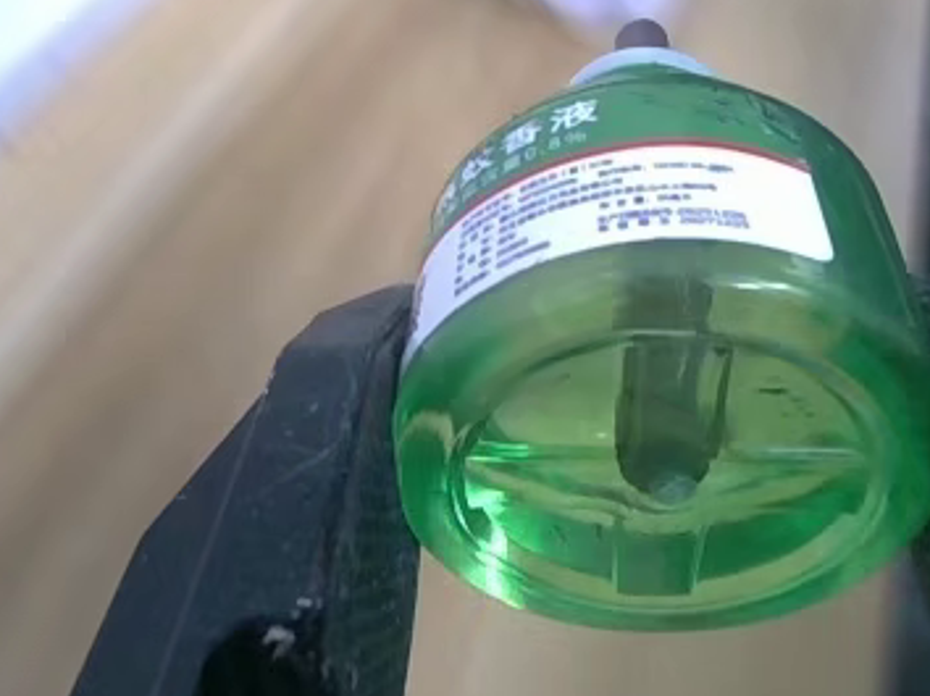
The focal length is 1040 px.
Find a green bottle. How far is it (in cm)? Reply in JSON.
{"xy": [671, 413], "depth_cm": 7.7}
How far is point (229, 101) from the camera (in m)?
0.332
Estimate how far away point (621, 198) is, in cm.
7.6
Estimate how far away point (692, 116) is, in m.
0.082
